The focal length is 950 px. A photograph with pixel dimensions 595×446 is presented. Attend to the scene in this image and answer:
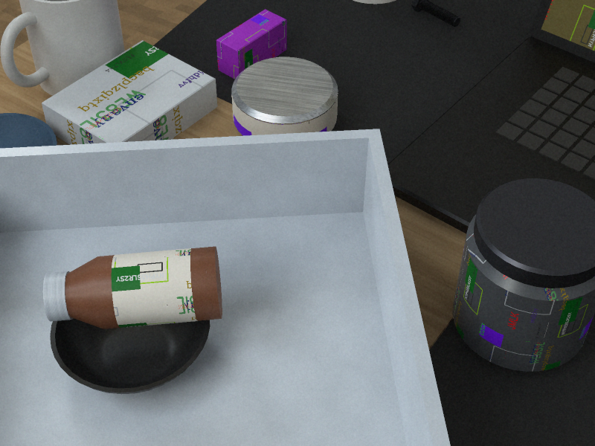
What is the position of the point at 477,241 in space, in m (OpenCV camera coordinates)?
(0.108, 0.011, 0.566)

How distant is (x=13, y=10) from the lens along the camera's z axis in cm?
239.9

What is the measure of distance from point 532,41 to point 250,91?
266mm

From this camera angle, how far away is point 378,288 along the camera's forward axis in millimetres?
641

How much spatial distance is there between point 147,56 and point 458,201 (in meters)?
0.29

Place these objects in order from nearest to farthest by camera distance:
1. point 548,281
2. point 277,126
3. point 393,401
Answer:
point 548,281 → point 393,401 → point 277,126

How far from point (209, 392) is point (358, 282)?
132mm

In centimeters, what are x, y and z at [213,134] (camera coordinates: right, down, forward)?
(-6.8, -7.2, 76.6)

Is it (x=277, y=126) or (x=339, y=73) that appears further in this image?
(x=339, y=73)

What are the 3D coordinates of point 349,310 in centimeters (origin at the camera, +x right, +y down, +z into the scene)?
(3.5, 5.9, 63.6)

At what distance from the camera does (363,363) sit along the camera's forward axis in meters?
0.60

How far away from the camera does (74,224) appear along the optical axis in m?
0.69

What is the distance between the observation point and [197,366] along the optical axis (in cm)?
60.3

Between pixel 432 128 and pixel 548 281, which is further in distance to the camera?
pixel 432 128

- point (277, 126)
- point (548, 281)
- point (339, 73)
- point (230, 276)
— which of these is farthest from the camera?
point (339, 73)

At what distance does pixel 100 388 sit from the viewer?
0.56m

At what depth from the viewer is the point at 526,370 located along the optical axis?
0.60 meters

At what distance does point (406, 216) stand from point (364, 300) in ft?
0.30

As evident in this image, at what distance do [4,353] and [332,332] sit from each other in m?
0.21

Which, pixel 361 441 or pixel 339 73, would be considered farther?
pixel 339 73

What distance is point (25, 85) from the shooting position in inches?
30.23

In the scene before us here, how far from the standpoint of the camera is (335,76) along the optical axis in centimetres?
82.6

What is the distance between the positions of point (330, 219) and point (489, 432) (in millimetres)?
198
